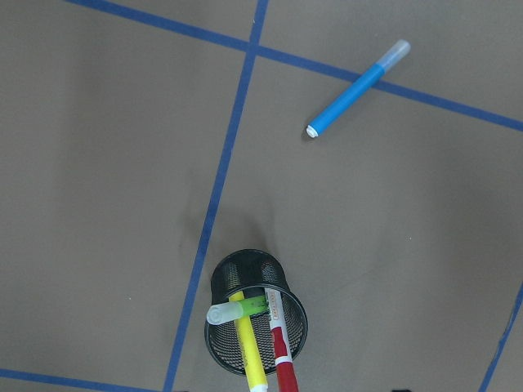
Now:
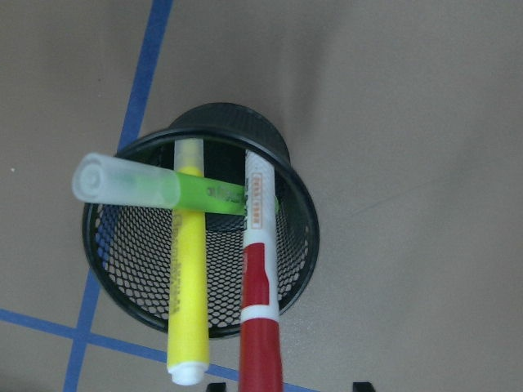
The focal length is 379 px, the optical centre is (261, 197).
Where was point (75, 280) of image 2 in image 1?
[163, 359]
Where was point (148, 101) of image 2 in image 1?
[206, 253]
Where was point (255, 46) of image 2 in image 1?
[260, 220]
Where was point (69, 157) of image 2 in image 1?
[162, 287]
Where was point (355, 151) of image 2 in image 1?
[318, 265]
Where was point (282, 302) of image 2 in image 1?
[293, 353]
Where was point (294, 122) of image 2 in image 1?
[284, 254]
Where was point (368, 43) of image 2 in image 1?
[317, 212]
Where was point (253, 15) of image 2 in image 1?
[258, 206]
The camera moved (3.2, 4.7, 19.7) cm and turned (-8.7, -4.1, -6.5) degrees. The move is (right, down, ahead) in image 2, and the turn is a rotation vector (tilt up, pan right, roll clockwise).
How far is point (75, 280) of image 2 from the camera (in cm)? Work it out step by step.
Same point in image 1: (163, 359)
Lens distortion: small
Without the rotation = (163, 359) rotated by (8.7, 4.1, 6.5) degrees = (182, 283)
Disparity in x = 182 - 75 = 107 px
Pixels from centre = 182 - 261 = -79 px
Depth = (focal length * move right - pixels from centre * move ahead) / disparity = (379 * 3.2 - (-79) * 19.7) / 107 = (1212.8 - (-1556.3)) / 107 = 2769.1 / 107 = 25.9 cm
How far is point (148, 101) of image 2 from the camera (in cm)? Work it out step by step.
Same point in image 1: (206, 253)
Lens distortion: small
Without the rotation = (206, 253) rotated by (8.7, 4.1, 6.5) degrees = (231, 190)
Disparity in y = 190 - 101 = 89 px
Pixels from centre = 190 - 197 = -7 px
Depth = (focal length * move down - pixels from centre * move ahead) / disparity = (379 * 4.7 - (-7) * 19.7) / 89 = (1781.3 - (-137.9)) / 89 = 1919.2 / 89 = 21.6 cm
